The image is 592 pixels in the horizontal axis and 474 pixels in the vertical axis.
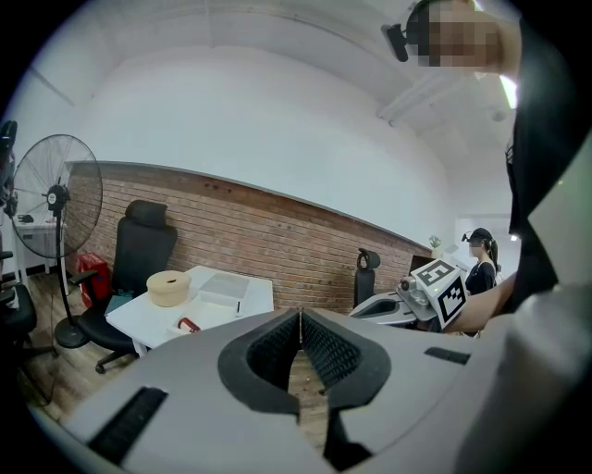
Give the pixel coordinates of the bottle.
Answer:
(189, 324)

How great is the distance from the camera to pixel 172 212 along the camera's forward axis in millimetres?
884

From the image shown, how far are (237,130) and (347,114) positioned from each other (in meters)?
1.084

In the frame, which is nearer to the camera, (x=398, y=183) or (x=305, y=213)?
(x=305, y=213)

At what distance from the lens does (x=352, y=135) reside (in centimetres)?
112.3

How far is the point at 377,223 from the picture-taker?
1228 millimetres

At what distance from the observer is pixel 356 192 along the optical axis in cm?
114.9

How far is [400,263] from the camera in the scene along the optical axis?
61.54 inches

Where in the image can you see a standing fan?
[51, 200]

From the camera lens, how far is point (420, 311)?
0.532 ft

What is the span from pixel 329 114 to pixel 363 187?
0.781 m

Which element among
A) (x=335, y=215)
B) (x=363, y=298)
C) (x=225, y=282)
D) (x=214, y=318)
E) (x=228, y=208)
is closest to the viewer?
(x=214, y=318)

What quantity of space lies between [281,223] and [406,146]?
6.193 feet

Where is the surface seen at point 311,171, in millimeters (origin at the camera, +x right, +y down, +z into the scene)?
(98, -519, 1031)

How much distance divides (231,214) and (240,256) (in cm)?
34.1

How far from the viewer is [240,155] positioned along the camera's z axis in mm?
887

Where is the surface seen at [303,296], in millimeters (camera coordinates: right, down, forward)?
(46, 537, 1212)

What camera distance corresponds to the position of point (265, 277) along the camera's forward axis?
111.3 centimetres

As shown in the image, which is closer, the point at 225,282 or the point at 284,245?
the point at 225,282
